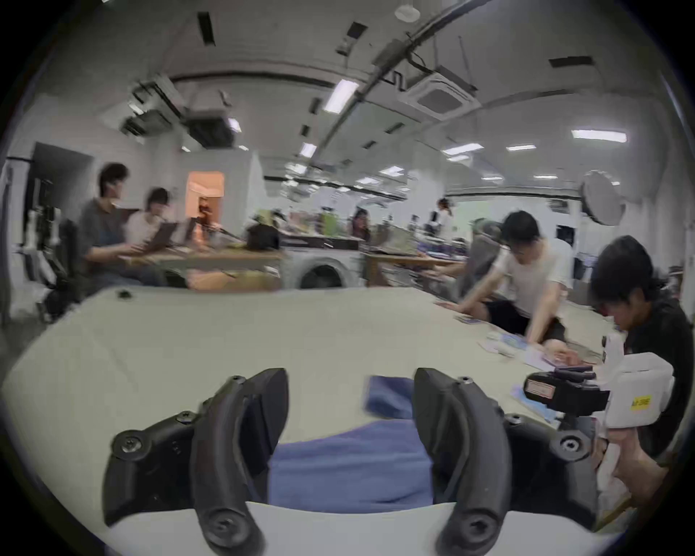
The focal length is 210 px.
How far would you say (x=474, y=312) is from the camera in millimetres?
1015

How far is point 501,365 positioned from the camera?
512mm

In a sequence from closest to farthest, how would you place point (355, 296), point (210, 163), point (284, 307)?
point (284, 307)
point (355, 296)
point (210, 163)

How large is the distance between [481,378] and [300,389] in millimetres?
491

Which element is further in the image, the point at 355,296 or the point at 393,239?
the point at 393,239

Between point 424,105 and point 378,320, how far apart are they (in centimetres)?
370.2

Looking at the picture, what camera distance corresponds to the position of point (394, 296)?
4.055 feet

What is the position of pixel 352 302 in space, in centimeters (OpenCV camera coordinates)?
(2.4, 12.5, 106.1)

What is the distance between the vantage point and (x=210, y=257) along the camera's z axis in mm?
1006

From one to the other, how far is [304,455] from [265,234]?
50.35 inches

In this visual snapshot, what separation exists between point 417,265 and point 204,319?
1530mm

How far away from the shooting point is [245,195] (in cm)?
530.5

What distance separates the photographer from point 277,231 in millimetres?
1290

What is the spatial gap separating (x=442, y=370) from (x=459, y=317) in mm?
502

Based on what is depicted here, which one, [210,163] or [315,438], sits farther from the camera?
[210,163]

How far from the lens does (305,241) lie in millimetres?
1382

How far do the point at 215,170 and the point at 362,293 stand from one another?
621.6 centimetres

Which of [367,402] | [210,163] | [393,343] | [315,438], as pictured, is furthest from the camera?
[210,163]

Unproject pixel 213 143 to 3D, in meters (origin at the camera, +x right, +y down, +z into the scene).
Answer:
(-3.575, -3.585, 3.915)

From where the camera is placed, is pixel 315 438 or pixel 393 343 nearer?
pixel 315 438

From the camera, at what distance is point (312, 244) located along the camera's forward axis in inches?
55.04

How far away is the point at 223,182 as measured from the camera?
16.199 feet

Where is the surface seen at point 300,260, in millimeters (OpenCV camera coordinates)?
(-323, -126, 1388)
